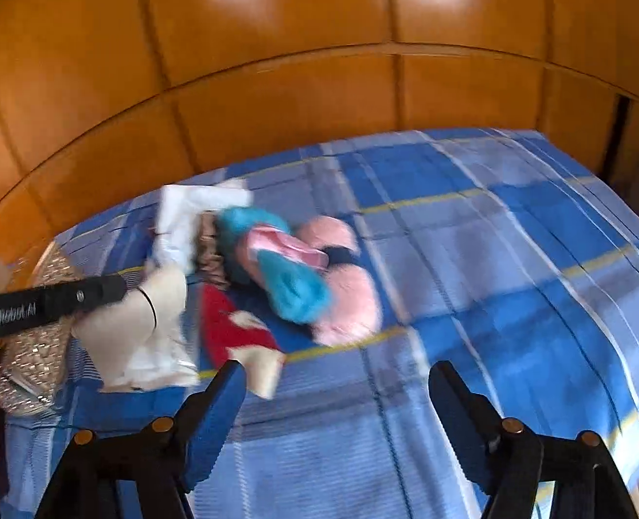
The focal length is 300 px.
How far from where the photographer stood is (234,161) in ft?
1.674

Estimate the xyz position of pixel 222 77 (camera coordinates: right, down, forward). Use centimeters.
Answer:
(-16.1, -29.9, 40.7)

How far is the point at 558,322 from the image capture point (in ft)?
0.616

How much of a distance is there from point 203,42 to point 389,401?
52.7cm

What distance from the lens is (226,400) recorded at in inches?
3.62

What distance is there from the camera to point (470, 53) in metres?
0.418

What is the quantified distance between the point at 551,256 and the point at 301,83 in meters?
0.442

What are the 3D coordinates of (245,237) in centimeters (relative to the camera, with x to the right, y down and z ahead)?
(-5.6, -1.7, 22.4)

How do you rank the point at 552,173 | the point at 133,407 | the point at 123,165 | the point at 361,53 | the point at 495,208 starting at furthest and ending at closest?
the point at 123,165 → the point at 361,53 → the point at 552,173 → the point at 495,208 → the point at 133,407

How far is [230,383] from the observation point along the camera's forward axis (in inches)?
3.89

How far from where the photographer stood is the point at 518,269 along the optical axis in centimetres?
23.8

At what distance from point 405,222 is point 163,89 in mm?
438

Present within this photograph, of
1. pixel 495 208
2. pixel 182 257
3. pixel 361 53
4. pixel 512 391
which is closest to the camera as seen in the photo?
pixel 512 391

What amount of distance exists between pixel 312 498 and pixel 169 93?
1.816ft

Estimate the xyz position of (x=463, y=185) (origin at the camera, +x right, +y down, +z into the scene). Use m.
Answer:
(0.184, -0.098, 0.347)

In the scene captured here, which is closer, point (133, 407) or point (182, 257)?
point (133, 407)

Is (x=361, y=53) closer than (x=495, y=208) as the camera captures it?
No

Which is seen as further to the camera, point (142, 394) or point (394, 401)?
point (142, 394)

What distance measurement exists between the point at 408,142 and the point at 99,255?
51.6cm

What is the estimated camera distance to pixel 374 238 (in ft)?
0.974

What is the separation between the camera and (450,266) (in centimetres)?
25.4

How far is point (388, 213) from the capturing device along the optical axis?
1.063ft

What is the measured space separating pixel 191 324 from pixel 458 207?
0.307 meters
